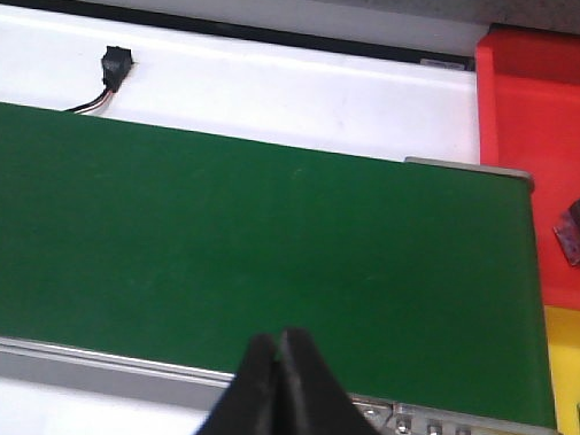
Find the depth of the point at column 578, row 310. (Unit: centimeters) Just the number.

34.2

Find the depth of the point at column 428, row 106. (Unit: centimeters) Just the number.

47.5

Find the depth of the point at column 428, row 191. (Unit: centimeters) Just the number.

33.7

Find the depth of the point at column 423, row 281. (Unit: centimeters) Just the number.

30.5

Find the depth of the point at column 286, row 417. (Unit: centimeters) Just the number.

8.4

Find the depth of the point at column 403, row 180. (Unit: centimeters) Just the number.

34.0

